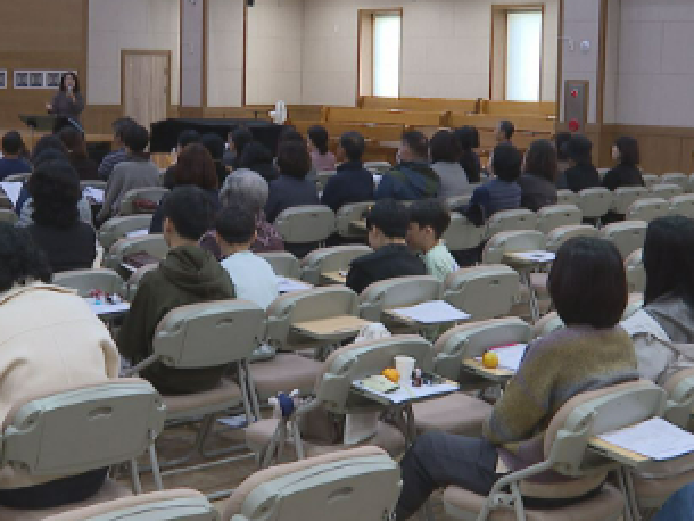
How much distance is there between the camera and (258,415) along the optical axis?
216 inches

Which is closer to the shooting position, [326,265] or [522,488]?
[522,488]

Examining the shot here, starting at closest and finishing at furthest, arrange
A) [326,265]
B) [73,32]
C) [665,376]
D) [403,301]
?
[665,376] → [403,301] → [326,265] → [73,32]

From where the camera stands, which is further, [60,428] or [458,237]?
[458,237]

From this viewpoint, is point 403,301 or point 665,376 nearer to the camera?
point 665,376

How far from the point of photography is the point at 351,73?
23.2 m

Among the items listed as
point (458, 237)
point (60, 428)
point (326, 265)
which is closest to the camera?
point (60, 428)

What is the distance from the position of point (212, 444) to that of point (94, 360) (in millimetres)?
2125

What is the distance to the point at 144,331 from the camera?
207 inches

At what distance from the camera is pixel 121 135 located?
9.51 m

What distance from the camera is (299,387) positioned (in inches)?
218

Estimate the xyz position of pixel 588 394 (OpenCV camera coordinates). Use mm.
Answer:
(741, 414, 4017)

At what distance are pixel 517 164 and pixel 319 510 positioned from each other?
6.53m

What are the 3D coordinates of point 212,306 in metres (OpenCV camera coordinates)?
(-0.53, 0.18, 5.03)

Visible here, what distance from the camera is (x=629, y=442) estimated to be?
12.9 feet

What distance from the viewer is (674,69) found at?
611 inches

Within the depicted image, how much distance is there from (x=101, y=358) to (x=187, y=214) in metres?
1.55

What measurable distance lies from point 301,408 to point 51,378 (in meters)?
0.99

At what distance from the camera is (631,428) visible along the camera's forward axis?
4072 millimetres

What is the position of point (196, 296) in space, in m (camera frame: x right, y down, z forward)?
(-0.63, 0.15, 5.33)

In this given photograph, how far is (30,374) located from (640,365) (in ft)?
6.99

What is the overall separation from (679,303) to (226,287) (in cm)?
186

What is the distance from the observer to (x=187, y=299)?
17.4ft
